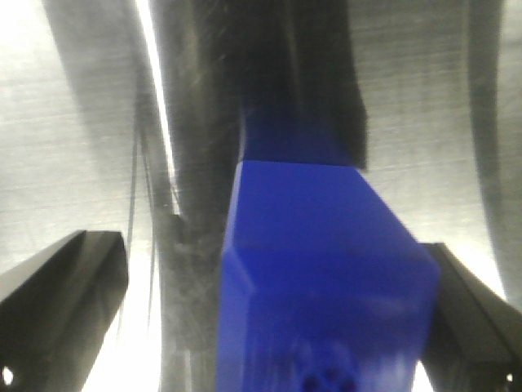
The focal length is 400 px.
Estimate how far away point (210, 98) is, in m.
0.142
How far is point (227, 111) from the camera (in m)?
0.144
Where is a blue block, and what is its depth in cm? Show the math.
Pixel: (329, 285)
Opposite edges: (222, 275), (435, 287)
Size in pixels = sqrt((435 - 222)^2 + (287 - 275)^2) = 213 px
Real size: about 4.2 cm
Distance from the camera = focal length * real size / size in pixels = 400 * 4.2 / 213 = 7.9 cm
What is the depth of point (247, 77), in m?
0.139
